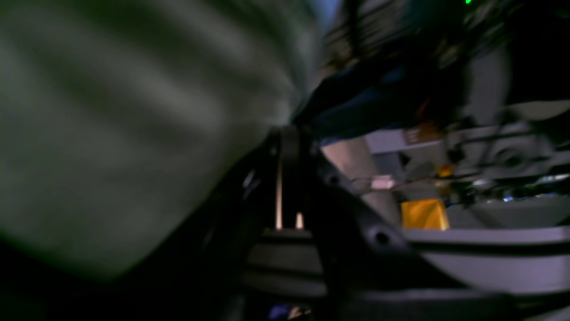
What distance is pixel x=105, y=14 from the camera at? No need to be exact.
9 centimeters

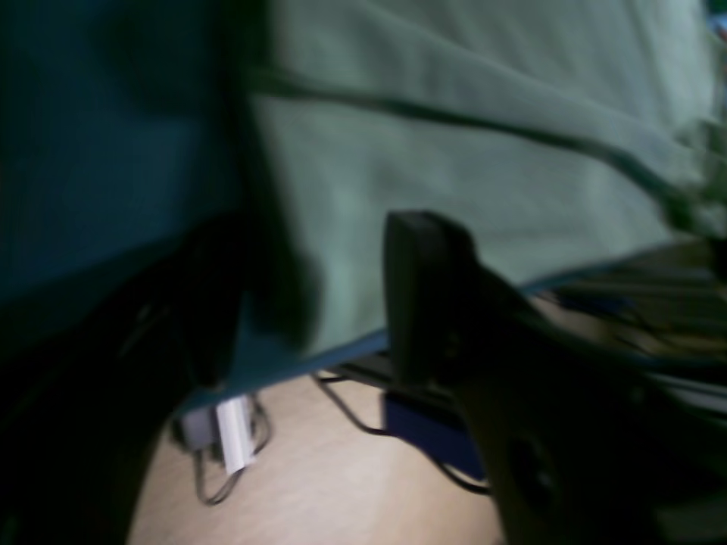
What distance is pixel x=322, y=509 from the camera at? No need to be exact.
115 centimeters

